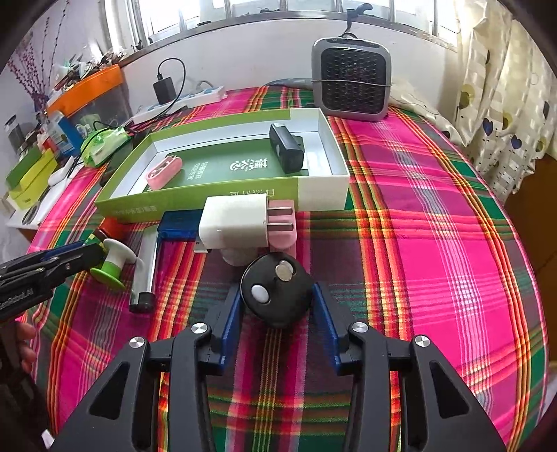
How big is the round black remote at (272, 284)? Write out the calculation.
True size ≈ 3.9 cm
Endpoints: (254, 261), (300, 318)
Size in pixels = √((300 − 254)² + (318 − 261)²) = 73 px
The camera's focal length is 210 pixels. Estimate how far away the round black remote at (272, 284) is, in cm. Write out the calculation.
Distance = focal length × true size ÷ size in pixels = 210 × 3.9 ÷ 73 = 11.2 cm
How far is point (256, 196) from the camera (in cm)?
13.0
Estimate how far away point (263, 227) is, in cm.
11.6
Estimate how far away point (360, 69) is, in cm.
21.1
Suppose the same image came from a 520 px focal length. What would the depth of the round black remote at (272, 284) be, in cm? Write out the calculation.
Distance = focal length × true size ÷ size in pixels = 520 × 3.9 ÷ 73 = 27.8 cm
